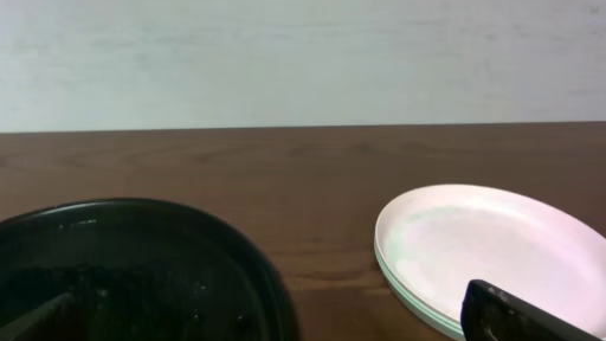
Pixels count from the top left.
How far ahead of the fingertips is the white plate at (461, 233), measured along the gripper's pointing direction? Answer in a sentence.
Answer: Counting only the direction the gripper points, the white plate at (461, 233) is ahead of the jaw tips by 23.5 centimeters.
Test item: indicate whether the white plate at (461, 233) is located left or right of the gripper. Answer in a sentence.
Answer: Measured against the claw, the white plate at (461, 233) lies right.
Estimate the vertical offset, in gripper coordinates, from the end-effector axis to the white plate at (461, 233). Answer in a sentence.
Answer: The gripper's vertical error to the white plate at (461, 233), expressed in its own frame, is 12.4 centimeters down.
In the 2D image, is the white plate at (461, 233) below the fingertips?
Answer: No.
